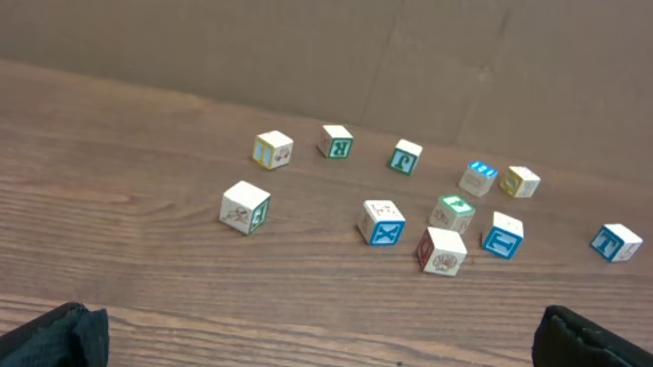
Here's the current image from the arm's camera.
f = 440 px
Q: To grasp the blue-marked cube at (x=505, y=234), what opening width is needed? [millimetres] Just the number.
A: 31
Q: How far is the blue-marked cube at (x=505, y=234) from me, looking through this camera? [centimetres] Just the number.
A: 42.2
